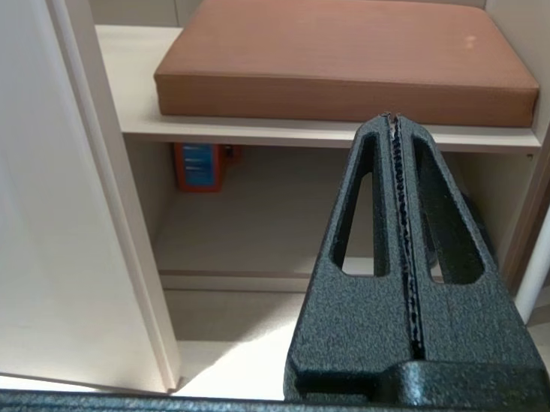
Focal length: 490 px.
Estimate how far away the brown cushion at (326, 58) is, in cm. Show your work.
Real span ≈ 69.0 cm
Opposite edges: (167, 53), (523, 66)
Span in pixels = √((523 - 167)² + (66 - 53)²) = 356 px
Distance = focal length × real span / span in pixels = 490 × 69.0 / 356 = 95.0 cm
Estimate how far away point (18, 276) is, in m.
0.764
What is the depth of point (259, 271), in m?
1.096
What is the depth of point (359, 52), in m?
0.960
